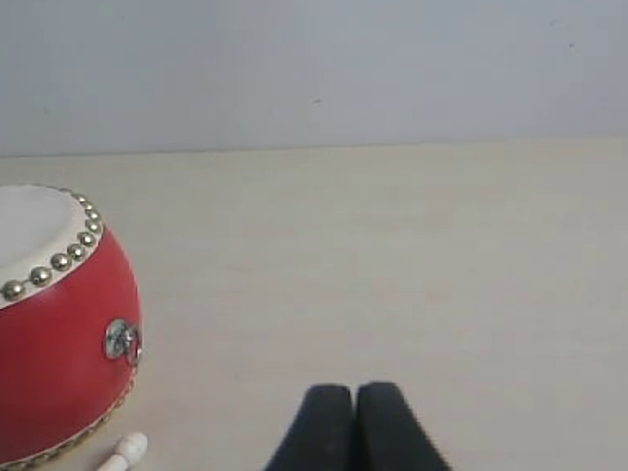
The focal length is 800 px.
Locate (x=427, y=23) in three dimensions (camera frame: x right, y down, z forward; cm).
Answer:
(9.0, -16.8, 63.4)

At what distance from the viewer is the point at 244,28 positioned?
0.652m

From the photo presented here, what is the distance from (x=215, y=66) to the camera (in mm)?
674

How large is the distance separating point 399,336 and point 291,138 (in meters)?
0.288

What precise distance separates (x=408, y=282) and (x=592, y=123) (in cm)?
26.6

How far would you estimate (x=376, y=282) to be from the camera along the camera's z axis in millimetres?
518

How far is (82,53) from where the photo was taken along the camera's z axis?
0.681 meters

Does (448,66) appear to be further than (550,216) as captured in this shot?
Yes

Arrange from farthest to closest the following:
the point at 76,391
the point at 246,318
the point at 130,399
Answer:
the point at 246,318
the point at 130,399
the point at 76,391

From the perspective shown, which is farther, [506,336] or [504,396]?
[506,336]

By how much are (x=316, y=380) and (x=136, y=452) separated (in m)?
0.100

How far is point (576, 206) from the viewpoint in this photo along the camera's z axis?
0.579 m

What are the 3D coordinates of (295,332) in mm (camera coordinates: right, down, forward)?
(-11, 58, 481)

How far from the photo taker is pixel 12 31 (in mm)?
677

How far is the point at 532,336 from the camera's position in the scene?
0.454m

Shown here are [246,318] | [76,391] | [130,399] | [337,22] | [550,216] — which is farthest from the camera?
[337,22]

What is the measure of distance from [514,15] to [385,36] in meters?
0.102

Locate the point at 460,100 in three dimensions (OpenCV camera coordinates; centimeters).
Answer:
(12.3, -11.3, 67.0)

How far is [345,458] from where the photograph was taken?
0.095 m

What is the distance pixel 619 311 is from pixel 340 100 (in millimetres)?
309

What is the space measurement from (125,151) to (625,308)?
1.492 feet

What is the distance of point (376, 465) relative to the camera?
0.093m

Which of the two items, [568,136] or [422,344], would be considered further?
[568,136]
